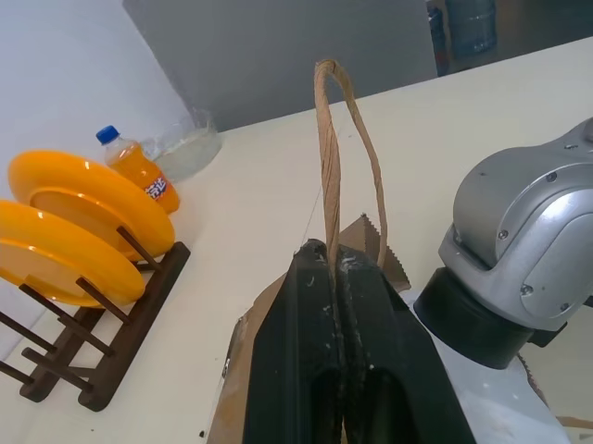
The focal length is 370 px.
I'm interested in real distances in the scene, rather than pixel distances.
Going straight from the spot at pixel (x=512, y=292) to the spot at pixel (x=101, y=275) covers 356 millimetres.
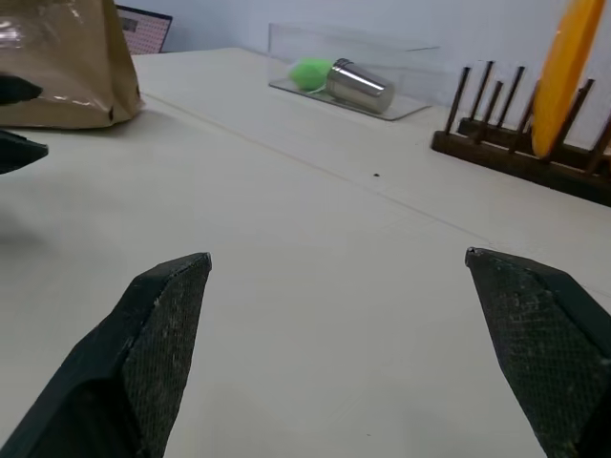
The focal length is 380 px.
Going straight from the spot at pixel (x=553, y=415) to the spot at pixel (x=566, y=102) covers 378 millimetres.
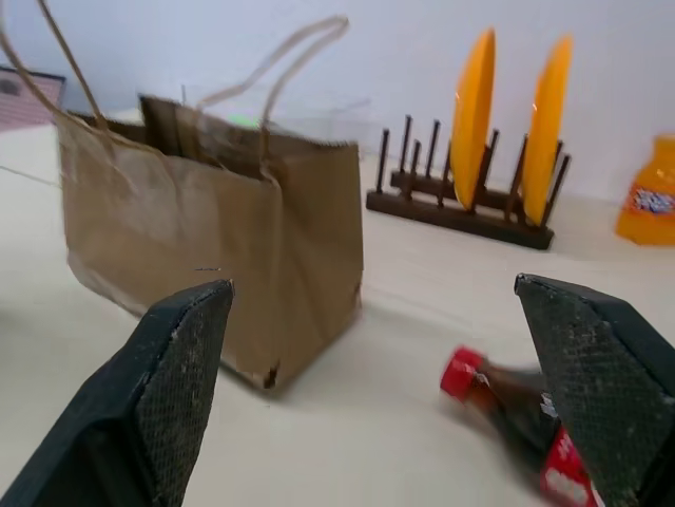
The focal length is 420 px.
Going straight from the spot at pixel (x=653, y=486) to the spot at pixel (x=487, y=100) covers 420 millimetres.
